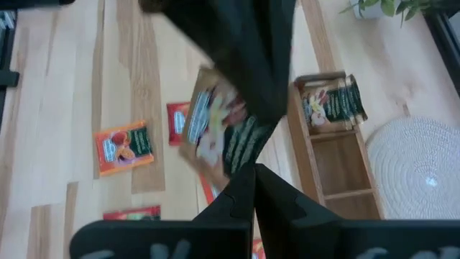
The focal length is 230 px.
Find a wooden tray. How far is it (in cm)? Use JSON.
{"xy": [331, 153], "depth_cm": 33.9}
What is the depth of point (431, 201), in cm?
32.5
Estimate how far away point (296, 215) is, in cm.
6.1
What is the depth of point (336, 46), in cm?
40.2
